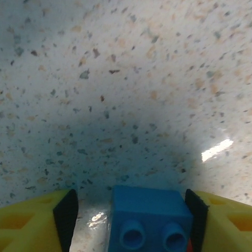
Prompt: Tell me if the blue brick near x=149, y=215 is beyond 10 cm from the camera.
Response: No.

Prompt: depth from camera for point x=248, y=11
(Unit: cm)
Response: Maybe 8.2 cm.

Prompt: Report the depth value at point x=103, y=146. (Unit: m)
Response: Estimated at 0.090 m.

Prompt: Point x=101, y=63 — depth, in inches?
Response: 3.3 in.

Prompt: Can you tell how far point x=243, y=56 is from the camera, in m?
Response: Its depth is about 0.086 m.

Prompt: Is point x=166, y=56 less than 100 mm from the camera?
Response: Yes.

